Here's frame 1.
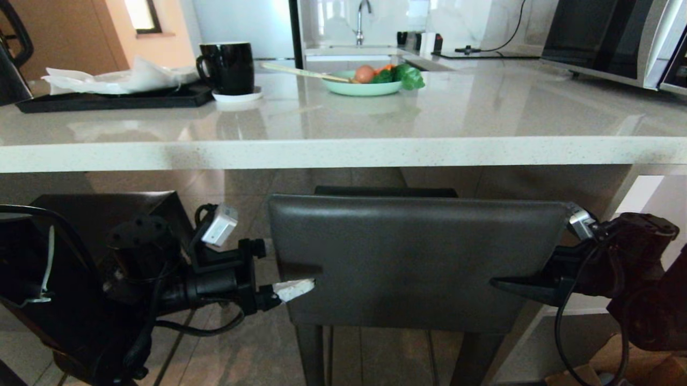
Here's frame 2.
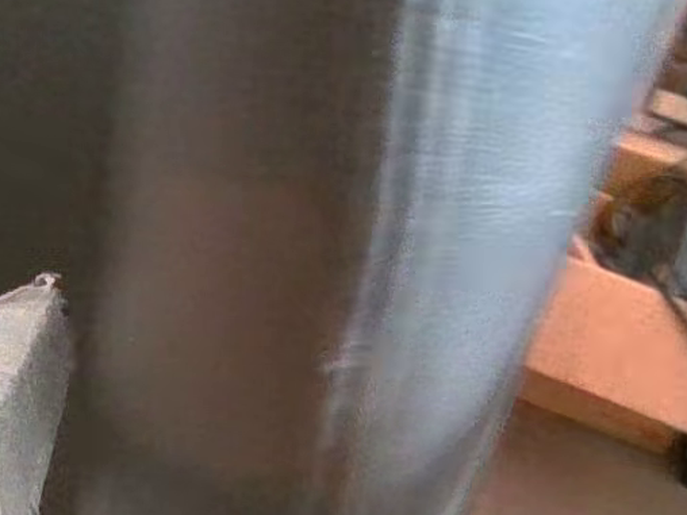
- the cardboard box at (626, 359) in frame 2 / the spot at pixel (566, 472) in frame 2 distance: 20 cm
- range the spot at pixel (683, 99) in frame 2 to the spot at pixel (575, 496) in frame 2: 52 cm
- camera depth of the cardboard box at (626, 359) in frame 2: 87 cm
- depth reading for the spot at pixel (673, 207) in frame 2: 102 cm
